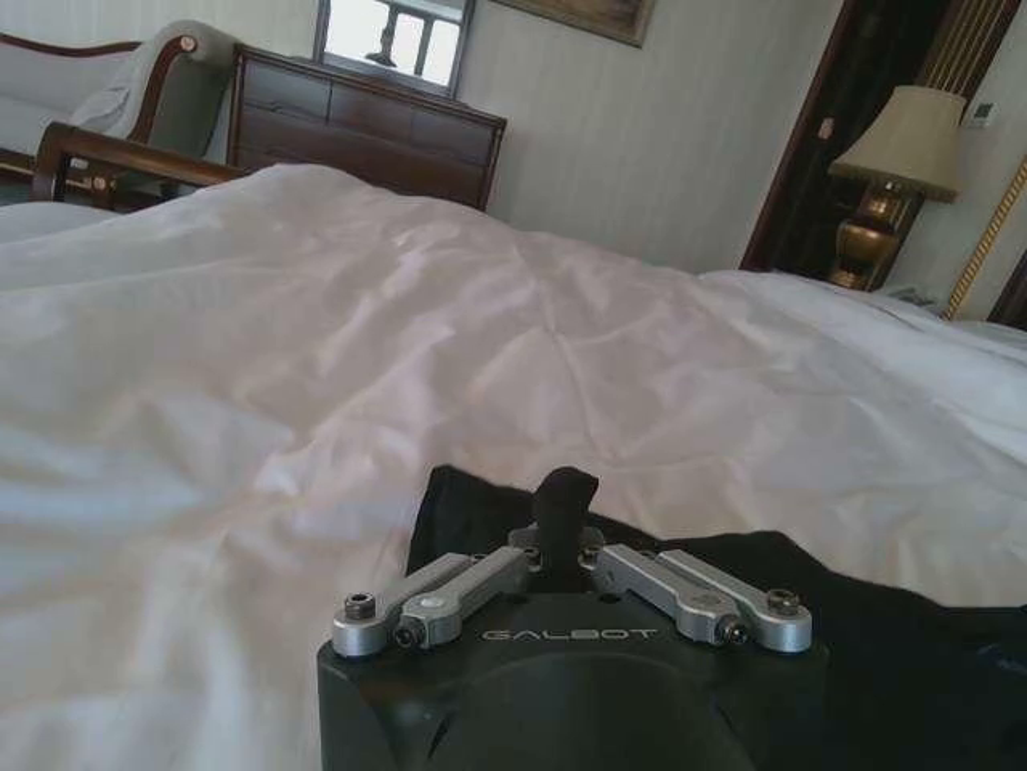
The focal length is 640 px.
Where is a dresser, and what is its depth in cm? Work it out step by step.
Location: (411, 143)
Opposite edges: (233, 105), (494, 166)
Size in pixels = √((494 − 233)² + (166 − 105)²) = 268 px
Actual size ≈ 113.0 cm
Depth = focal length × actual size ÷ size in pixels = 640 × 113.0 ÷ 268 = 269.9 cm
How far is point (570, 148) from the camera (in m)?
3.347
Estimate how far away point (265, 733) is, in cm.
19.0
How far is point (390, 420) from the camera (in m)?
0.388
